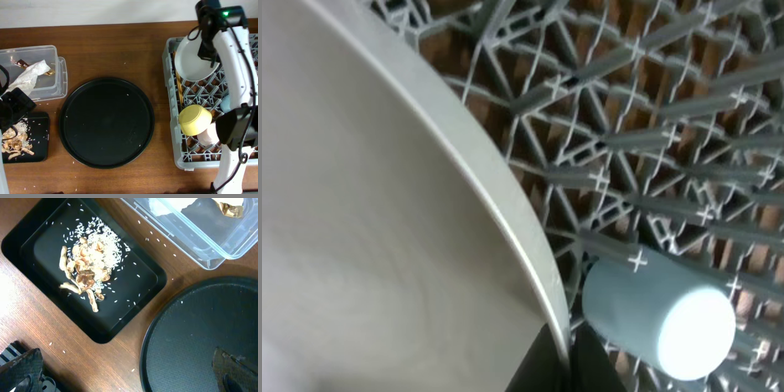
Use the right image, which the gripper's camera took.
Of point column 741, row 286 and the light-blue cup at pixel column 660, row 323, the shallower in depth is the light-blue cup at pixel column 660, row 323.
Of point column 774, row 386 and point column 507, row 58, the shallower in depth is point column 507, row 58.
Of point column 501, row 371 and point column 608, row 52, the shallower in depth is point column 501, row 371.
